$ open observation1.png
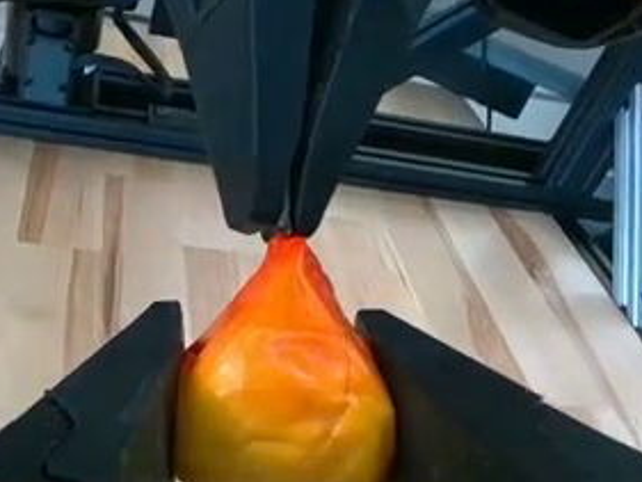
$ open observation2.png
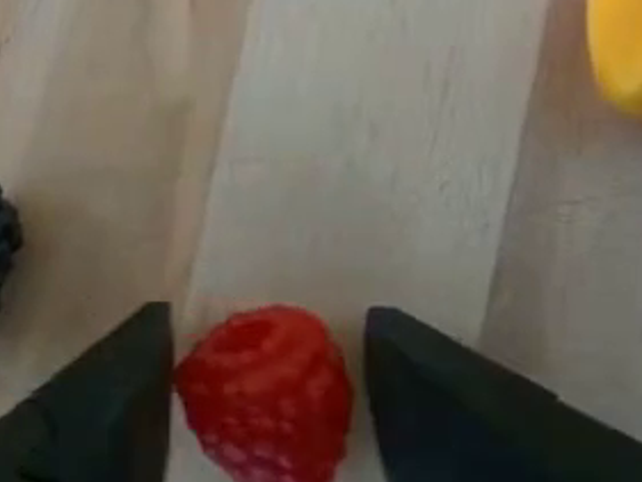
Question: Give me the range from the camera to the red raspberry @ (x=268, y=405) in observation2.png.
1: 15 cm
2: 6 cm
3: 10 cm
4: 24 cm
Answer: 3

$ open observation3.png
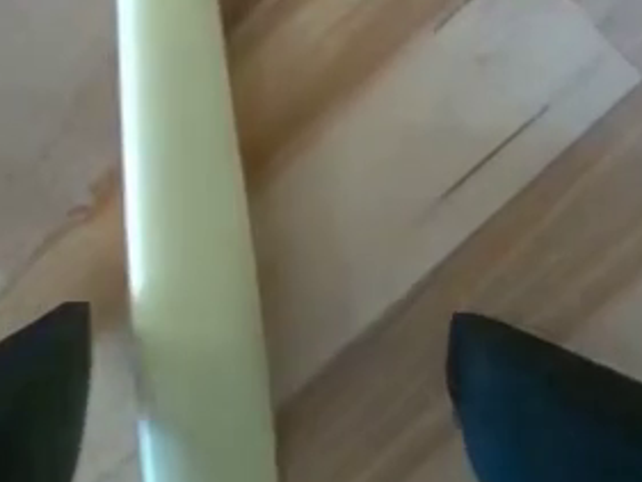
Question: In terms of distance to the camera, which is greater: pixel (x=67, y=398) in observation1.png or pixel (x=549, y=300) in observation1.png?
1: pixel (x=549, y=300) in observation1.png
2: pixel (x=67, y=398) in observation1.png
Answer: 1

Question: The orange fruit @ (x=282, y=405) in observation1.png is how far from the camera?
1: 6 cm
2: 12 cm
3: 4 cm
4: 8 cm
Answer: 4

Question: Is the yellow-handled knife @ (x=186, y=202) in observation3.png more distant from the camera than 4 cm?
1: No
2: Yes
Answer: 2

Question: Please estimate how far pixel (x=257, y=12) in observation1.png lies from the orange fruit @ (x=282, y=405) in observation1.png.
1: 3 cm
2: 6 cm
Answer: 2

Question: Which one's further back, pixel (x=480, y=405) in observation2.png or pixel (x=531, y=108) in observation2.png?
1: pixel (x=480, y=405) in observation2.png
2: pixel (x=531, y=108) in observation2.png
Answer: 2

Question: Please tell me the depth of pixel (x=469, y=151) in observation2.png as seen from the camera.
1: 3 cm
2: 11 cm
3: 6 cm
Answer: 2

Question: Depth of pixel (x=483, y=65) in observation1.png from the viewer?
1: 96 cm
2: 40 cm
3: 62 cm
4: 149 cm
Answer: 3

